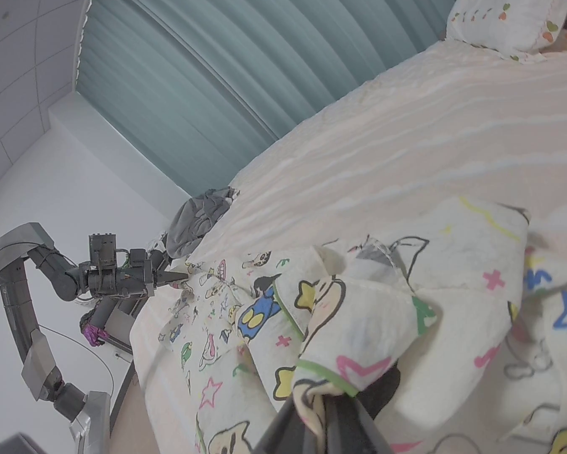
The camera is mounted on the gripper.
> The spot at (491,407) or the spot at (168,376): which one is farther away from the camera?
The spot at (168,376).
> How far does the spot at (271,179) lie from the point of view of this shot? In centimetres, please.
66 cm.
> Which is closer: the spot at (346,225), the spot at (286,336)?
The spot at (286,336).
> distance camera the spot at (153,152)
In centimetres, please.
245 cm.
